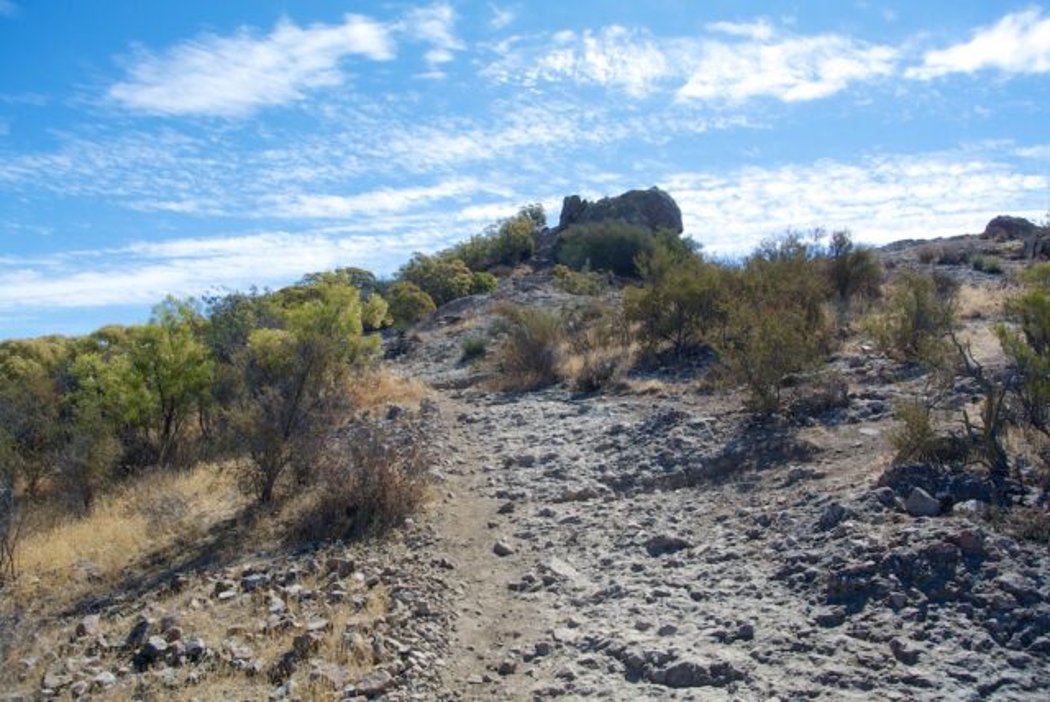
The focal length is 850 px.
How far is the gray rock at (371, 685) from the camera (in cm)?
576.2
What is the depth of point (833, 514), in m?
6.941
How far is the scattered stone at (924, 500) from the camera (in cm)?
662.9
